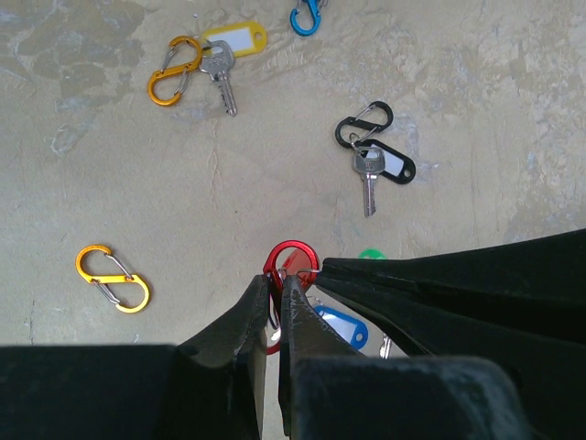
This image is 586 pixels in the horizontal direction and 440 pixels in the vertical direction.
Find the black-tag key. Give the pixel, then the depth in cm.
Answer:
(371, 174), 26.6 cm

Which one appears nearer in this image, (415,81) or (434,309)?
(434,309)

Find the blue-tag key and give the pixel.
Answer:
(341, 325)

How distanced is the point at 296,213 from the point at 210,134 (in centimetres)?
8.1

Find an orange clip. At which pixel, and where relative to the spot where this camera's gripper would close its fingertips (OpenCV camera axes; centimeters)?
[174, 71], offset (-7.5, -12.7, 9.0)

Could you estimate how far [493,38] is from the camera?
0.31 m

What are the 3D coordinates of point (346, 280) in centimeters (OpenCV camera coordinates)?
(1.7, 2.0, 12.7)

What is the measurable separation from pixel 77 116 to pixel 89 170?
3.6cm

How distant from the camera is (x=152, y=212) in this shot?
0.23 metres

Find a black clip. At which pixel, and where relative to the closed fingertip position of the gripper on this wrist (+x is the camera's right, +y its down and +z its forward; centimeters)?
[364,123], offset (5.8, -9.9, 11.8)

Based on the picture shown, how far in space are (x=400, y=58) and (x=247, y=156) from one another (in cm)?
15.0

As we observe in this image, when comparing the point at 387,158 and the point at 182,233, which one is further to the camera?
the point at 387,158

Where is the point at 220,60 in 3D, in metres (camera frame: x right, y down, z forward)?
(-0.054, -0.114, 0.248)

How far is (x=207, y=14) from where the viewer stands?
253 millimetres

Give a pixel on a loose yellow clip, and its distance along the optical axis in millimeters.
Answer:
(113,277), 220 millimeters

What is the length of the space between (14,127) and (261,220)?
16.4 cm

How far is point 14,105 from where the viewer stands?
0.721 ft

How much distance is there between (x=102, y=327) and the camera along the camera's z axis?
0.22 metres

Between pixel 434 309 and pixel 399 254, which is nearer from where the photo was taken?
pixel 434 309

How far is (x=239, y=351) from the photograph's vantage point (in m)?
0.07

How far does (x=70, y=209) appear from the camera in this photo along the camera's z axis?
0.22m

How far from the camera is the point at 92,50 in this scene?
233mm

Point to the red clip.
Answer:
(290,261)
